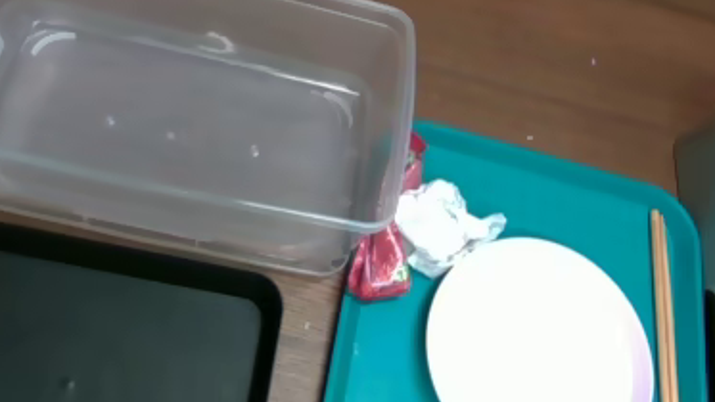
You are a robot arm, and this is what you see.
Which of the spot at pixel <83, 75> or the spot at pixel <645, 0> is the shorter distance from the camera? The spot at pixel <83, 75>.
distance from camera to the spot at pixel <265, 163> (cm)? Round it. About 51 cm.
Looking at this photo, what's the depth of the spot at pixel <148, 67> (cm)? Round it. About 52 cm.
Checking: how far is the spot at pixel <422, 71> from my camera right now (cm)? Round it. About 59 cm.
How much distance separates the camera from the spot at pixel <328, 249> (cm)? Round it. About 46 cm.
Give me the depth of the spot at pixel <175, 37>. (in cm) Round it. About 53 cm.
